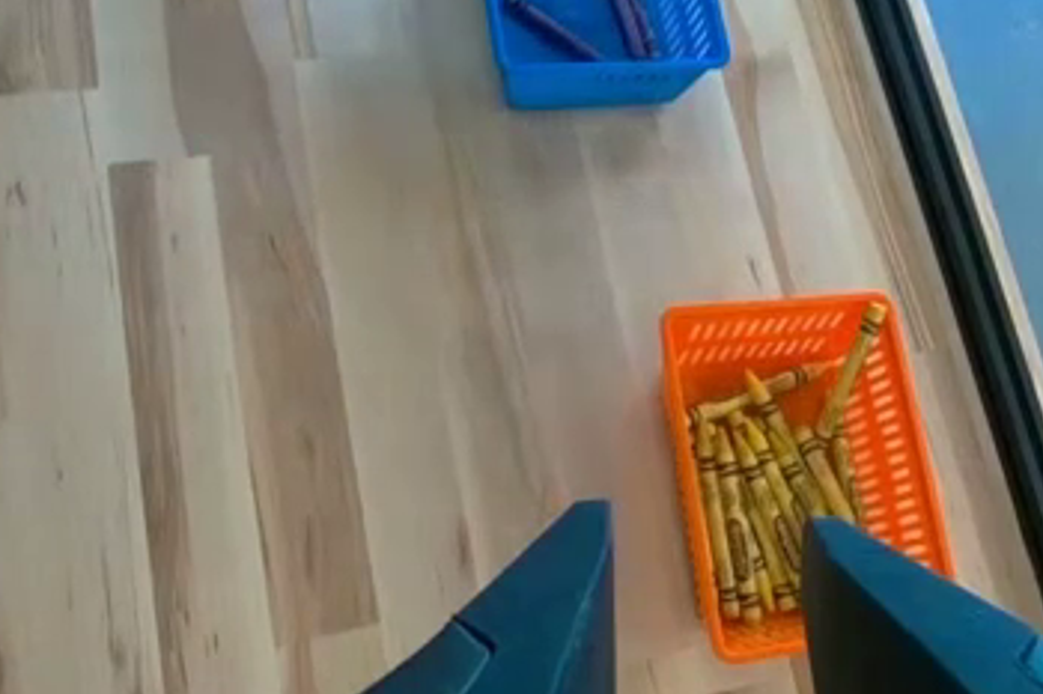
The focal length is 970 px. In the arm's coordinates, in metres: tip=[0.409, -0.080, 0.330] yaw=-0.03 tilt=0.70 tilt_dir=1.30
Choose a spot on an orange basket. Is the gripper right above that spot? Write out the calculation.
Orange basket: at (818, 323)
Where the gripper would land: (504, 666)
Error right in the image ≈ 0.133 m
Error up in the image ≈ 0.153 m
Image right, in the arm's axes = (cos(yaw), sin(yaw)) = (cos(-0.03), sin(-0.03)) = (1.000, -0.030)
Image up, in the arm's axes = (-sin(yaw), cos(yaw)) = (0.030, 1.000)
Move = error right × image right + error up × image up = 0.133 × (1.000, -0.030) + 0.153 × (0.030, 1.000) = (0.138, 0.149) m
Goal = tip + move = (0.409, -0.080) + (0.138, 0.149) = (0.547, 0.069) m
Length of the move = √(0.138² + 0.149²) = 0.203 m
Lined up (within 0.02 m)? 0.203 ≥ 0.02, so no
